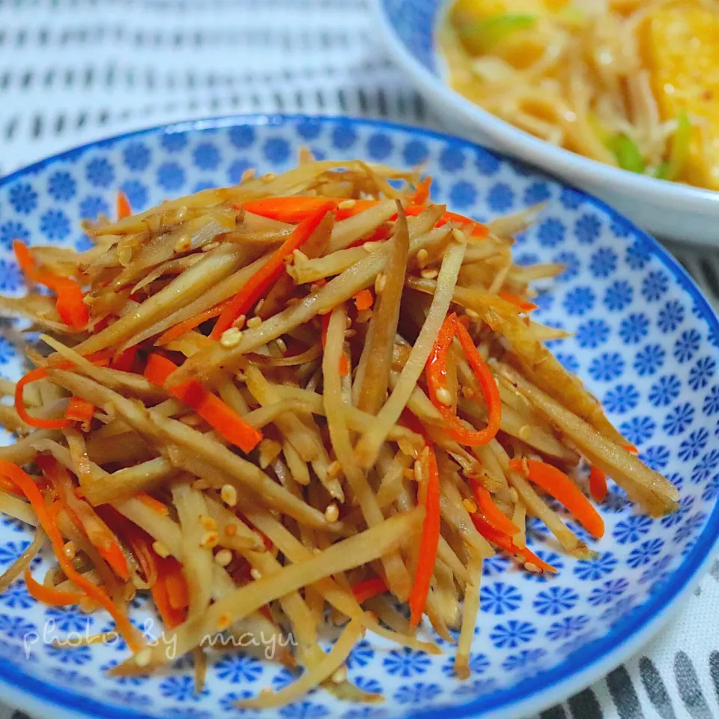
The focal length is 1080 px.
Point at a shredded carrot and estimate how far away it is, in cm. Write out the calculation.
Location: (427, 538)
Edge pixels: (415, 625), (431, 446)
Size in pixels = √((431 - 415)² + (625 - 446)²) = 180 px
Real size ≈ 4.0 cm
Distance from the camera = focal length · real size / size in pixels = 1080 · 4.0 / 180 = 24.0 cm
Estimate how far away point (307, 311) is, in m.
0.252
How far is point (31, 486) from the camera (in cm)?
25.7
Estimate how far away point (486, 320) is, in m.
0.267
